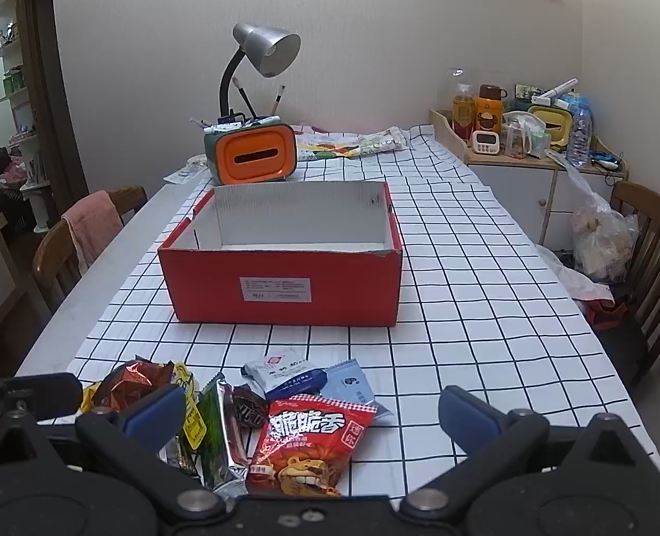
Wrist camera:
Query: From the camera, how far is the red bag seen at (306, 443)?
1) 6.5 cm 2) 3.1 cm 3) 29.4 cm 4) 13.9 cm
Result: 3)
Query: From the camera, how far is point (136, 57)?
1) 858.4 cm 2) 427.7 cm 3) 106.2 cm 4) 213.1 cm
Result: 3)
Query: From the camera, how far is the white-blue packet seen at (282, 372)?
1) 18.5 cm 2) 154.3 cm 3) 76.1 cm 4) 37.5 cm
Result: 4)
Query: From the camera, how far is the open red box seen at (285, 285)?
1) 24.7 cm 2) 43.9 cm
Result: 2)
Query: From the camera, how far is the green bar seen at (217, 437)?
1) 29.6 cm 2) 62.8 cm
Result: 1)
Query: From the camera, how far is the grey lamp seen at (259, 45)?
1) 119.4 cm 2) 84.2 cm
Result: 2)
